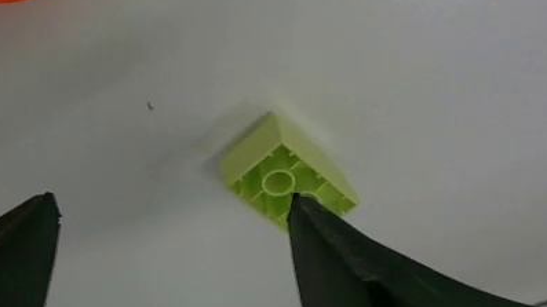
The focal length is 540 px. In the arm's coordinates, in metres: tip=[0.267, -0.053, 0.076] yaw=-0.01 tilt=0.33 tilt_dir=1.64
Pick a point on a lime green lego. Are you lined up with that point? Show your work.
Lime green lego: at (274, 164)
Where the gripper would land: (181, 89)
Offset right in the image ≈ 0.036 m
Offset up in the image ≈ -0.023 m
Image right, in the arm's axes = (cos(yaw), sin(yaw)) = (cos(-0.01), sin(-0.01)) = (1.000, -0.010)
Image up, in the arm's axes = (-sin(yaw), cos(yaw)) = (0.010, 1.000)
Move = offset right × image right + offset up × image up = 0.036 × (1.000, -0.010) + (-0.023) × (0.010, 1.000) = (0.036, -0.023) m
Target = tip + move = (0.267, -0.053) + (0.036, -0.023) = (0.303, -0.076) m
Distance to move = √(0.036² + (-0.023)²) = 0.043 m
Lined up (within 0.02 m)? 0.043 ≥ 0.02, so no
